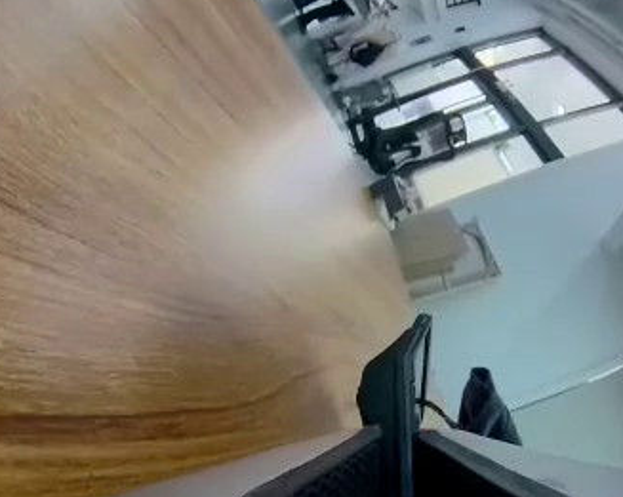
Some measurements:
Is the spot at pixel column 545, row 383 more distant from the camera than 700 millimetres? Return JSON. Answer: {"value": true}
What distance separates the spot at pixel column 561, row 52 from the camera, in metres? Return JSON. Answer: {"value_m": 3.091}
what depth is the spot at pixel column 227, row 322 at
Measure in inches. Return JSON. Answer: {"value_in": 6.4}
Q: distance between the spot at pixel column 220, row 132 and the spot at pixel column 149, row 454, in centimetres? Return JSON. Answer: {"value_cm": 22.2}
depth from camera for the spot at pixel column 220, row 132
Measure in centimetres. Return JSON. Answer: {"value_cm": 23.7}
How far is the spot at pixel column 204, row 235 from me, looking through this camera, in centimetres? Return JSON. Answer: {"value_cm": 17.7}
